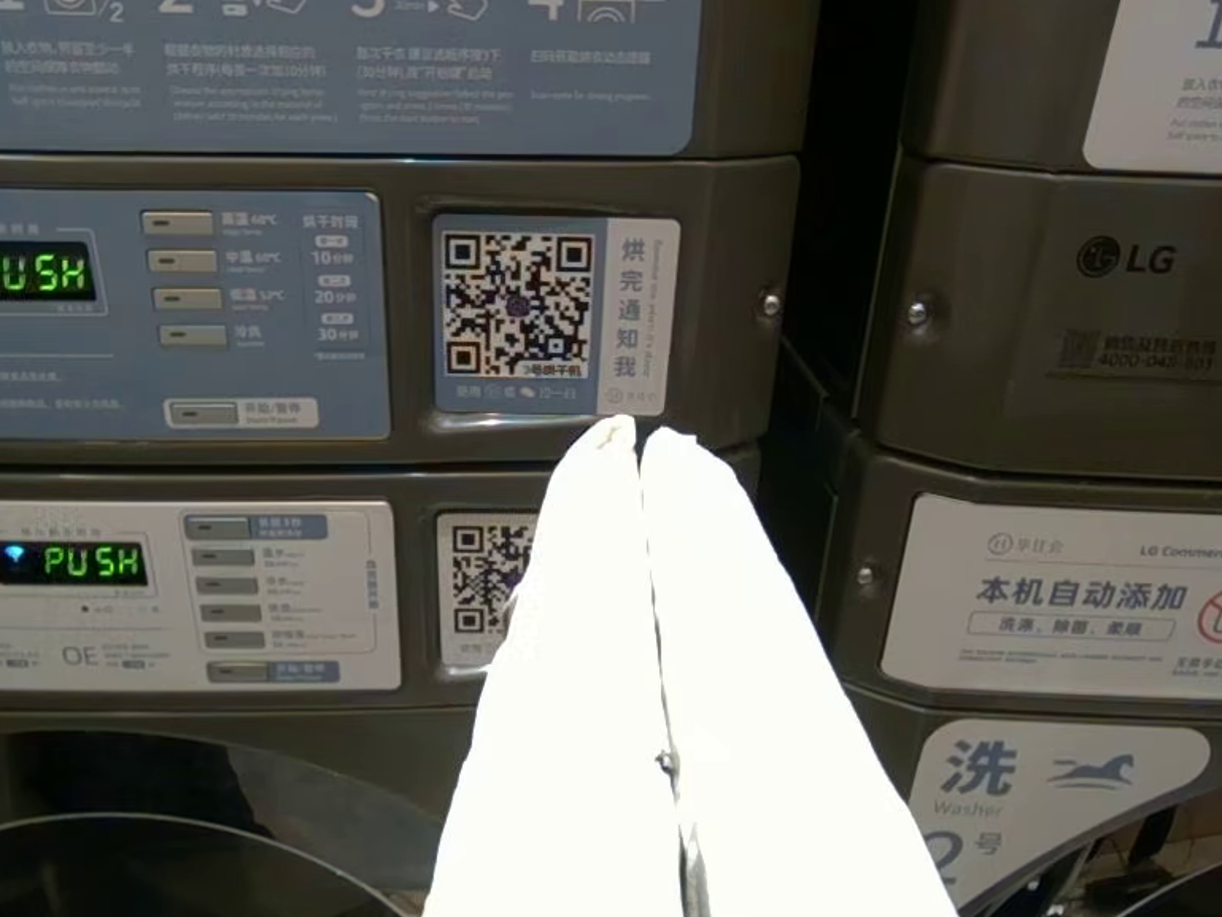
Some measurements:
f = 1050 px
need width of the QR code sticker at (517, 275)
6 cm
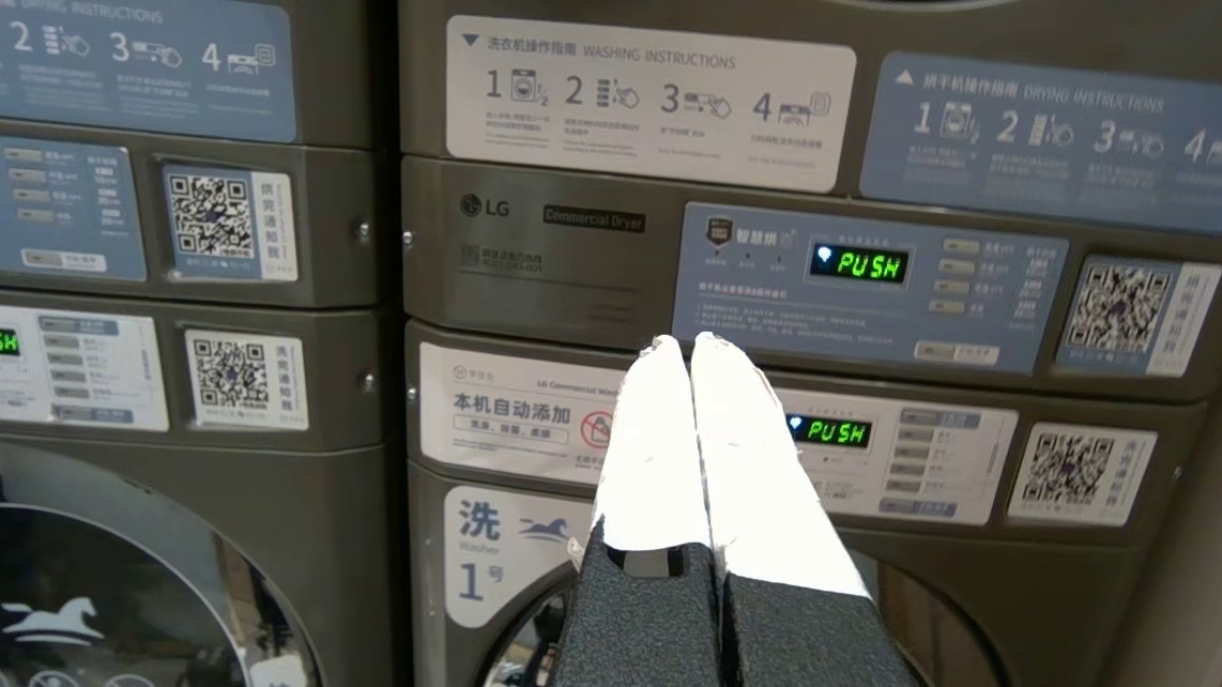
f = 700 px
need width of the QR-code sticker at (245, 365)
10 cm
